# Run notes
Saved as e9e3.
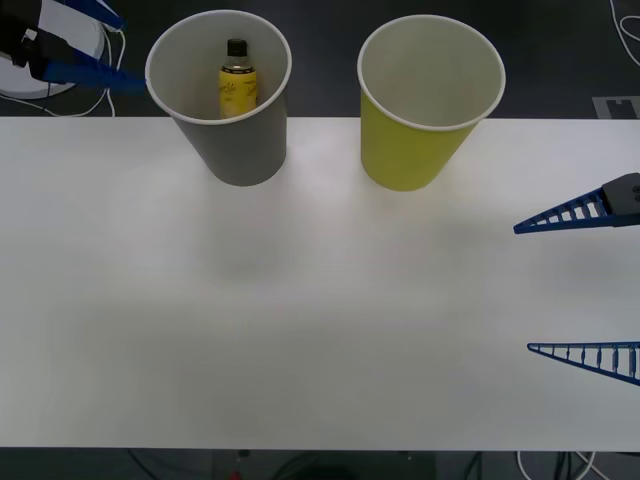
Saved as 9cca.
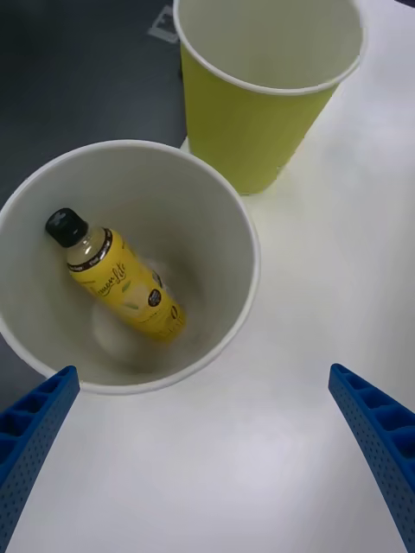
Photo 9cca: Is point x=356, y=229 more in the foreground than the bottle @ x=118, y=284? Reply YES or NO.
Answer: NO
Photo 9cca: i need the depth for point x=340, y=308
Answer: 504 millimetres
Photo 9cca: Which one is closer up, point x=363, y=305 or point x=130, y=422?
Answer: Point x=130, y=422
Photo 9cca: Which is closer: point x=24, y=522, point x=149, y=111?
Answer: Point x=24, y=522
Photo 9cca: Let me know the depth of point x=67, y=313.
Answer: 357 millimetres
